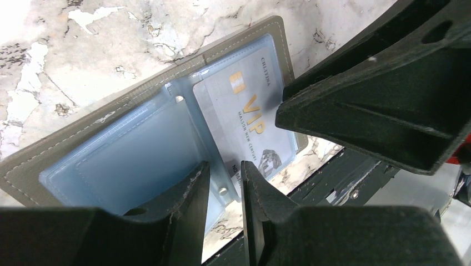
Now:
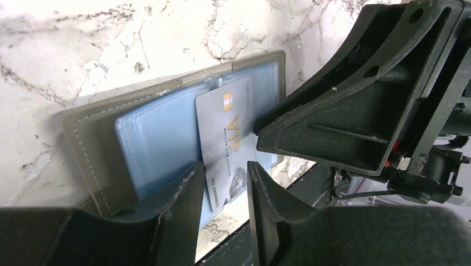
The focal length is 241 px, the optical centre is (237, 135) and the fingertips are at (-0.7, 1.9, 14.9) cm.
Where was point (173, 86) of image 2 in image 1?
[117, 107]
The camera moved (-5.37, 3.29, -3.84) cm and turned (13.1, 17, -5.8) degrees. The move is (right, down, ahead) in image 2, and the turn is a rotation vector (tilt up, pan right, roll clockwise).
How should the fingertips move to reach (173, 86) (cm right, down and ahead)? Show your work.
In image 1: (117, 107)
Lens distortion: small
Corrected for the turn = (117, 107) rotated by (-13.1, -17, 5.8) degrees = (12, 144)
Parallax in x = 12 - 173 = -161 px
Pixels from centre = 12 - 237 = -225 px
Depth = (focal length × move right - pixels from centre × move ahead) / parallax = (241 × (-5.37) - (-225) × (-3.84)) / (-161) = (-1294.17 - 864) / (-161) = -2158.17 / (-161) = 13.4 cm
Right of the camera = (x - centre x) × depth / focal length = (173 - 237) × 13.4 / 241 = -3.6 cm
Down from the camera = (y - centre y) × depth / focal length = (86 - 135) × 13.4 / 241 = -2.7 cm
From the fingertips = (right, down, depth) - fingertips = (-3.6, -2.7, 13.4) - (-0.7, 1.9, 14.9) = (-2.9, -4.6, -1.5) cm
Would closing now pinch that exact spot? no
